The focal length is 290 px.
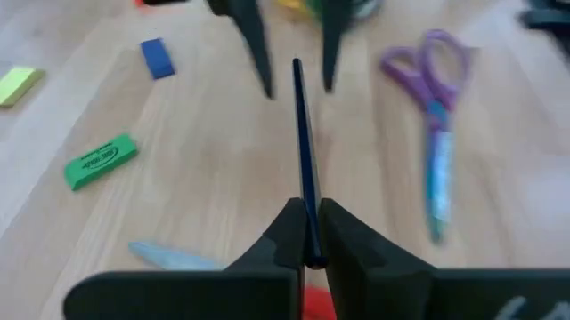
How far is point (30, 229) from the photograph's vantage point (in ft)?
0.579

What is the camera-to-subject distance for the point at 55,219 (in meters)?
0.180

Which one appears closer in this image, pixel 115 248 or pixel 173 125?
pixel 115 248

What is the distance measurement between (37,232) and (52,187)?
3.2cm

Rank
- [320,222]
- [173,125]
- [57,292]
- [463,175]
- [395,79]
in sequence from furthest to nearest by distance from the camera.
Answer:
[395,79] > [173,125] > [463,175] > [57,292] > [320,222]

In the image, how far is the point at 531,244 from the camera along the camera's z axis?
172 mm

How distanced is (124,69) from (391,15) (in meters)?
0.277

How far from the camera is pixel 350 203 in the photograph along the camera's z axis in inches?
7.36

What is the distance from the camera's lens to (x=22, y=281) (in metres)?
0.160

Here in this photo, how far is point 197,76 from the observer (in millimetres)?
255

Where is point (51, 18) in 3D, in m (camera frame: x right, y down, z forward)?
(-0.254, -0.156, 0.308)

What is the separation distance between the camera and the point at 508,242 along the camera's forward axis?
172 millimetres

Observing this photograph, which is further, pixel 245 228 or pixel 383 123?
pixel 383 123

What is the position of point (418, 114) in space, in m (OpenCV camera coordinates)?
(0.105, -0.039, 0.230)

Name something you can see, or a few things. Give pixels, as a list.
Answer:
- thin dark blue pen [301, 133]

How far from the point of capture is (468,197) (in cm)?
18.9

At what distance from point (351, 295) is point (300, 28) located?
0.936ft

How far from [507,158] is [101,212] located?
281mm
